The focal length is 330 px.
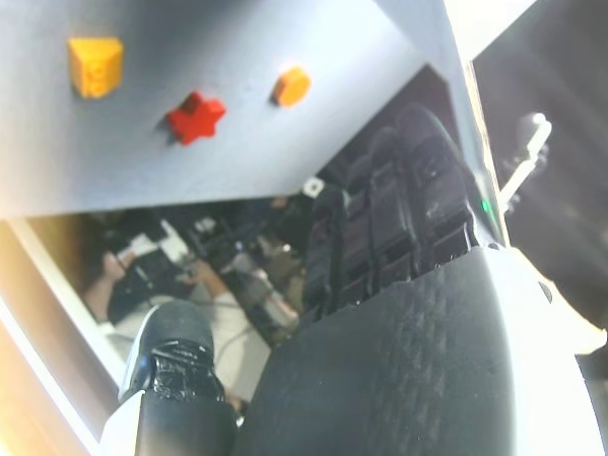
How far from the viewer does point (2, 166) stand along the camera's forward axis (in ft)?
0.926

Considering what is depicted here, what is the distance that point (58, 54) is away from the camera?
0.241 meters

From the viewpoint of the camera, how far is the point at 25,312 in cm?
47.8

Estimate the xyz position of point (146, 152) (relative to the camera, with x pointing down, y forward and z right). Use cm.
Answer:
(-8.0, 37.9, -16.7)

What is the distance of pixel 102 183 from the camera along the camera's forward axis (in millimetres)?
374

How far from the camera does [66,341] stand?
1.592 feet

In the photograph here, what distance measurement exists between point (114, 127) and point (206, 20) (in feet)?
0.413

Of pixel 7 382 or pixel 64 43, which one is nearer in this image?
pixel 64 43

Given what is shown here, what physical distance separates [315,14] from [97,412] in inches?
21.87

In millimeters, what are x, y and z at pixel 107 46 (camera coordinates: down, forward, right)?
(-127, 251, -137)

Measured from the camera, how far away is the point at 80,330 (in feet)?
1.676

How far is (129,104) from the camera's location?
31.3 centimetres

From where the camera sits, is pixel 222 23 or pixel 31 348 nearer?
pixel 222 23

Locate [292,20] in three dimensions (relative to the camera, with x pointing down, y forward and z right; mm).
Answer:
(-211, 354, -11)

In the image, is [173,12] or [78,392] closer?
[173,12]

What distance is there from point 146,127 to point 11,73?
0.122 metres

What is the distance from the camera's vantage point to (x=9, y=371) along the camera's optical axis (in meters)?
0.421

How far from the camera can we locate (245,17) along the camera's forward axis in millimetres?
313

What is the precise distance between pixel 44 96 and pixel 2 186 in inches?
3.74

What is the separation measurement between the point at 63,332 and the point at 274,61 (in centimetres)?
46.6

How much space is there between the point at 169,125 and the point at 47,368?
35.6cm
